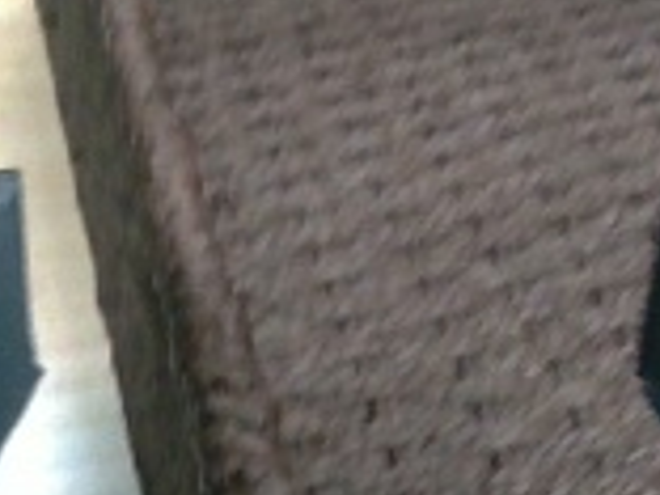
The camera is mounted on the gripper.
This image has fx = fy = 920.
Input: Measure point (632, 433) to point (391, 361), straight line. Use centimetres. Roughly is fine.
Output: ~6 centimeters
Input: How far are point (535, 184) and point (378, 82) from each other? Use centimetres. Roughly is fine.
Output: That's roughly 6 centimeters.
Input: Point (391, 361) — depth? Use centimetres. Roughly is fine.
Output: I'd say 24 centimeters.
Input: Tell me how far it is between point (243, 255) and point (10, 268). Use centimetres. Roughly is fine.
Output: It's about 15 centimeters.
